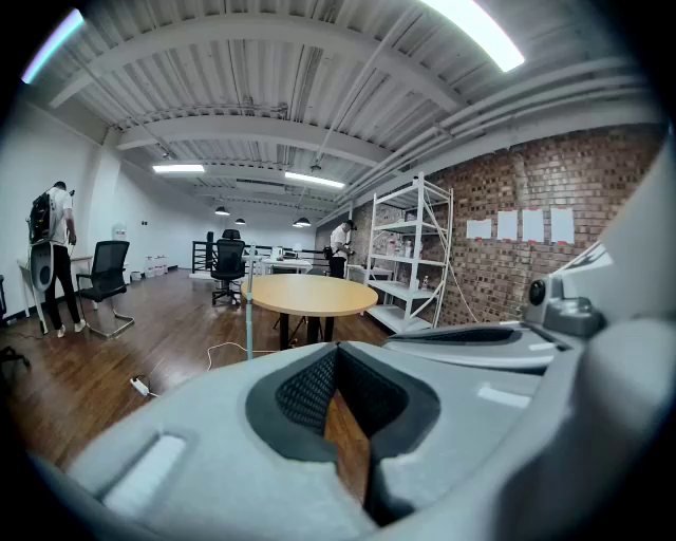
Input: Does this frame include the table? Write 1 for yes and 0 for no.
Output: 1
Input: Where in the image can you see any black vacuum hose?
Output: Not found
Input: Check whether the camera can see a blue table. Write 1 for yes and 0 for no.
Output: 0
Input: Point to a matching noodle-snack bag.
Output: No matching noodle-snack bag in this image
